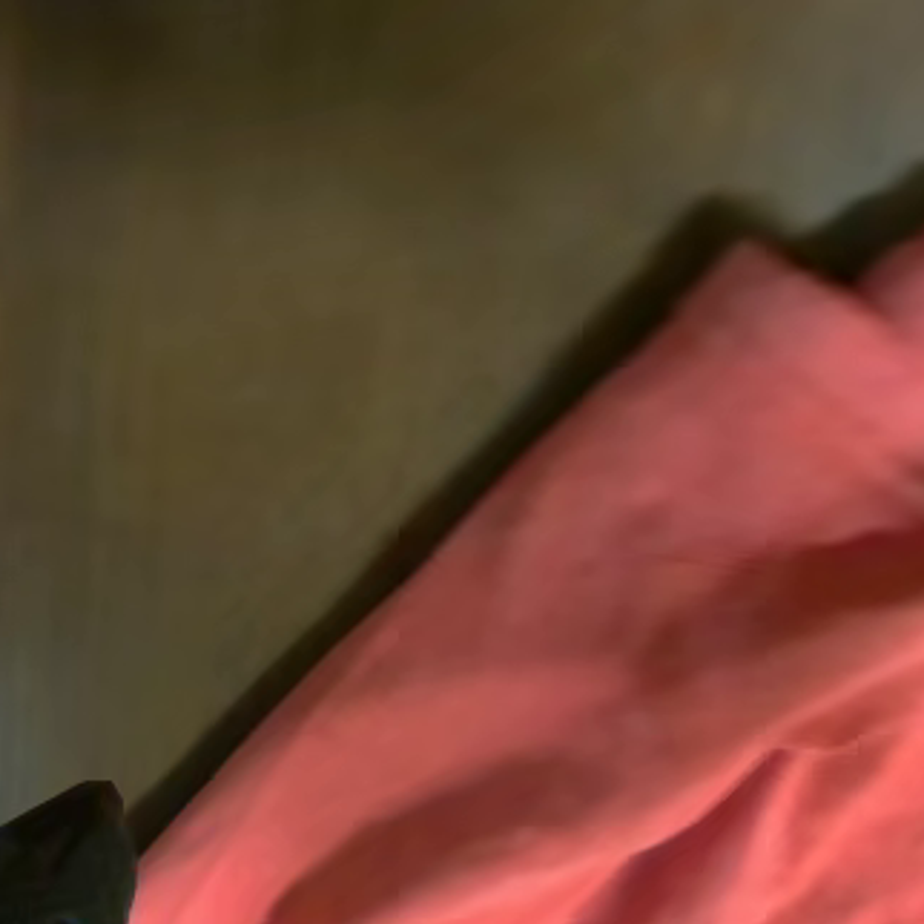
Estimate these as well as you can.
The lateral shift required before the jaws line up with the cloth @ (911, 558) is 68 millimeters to the right.
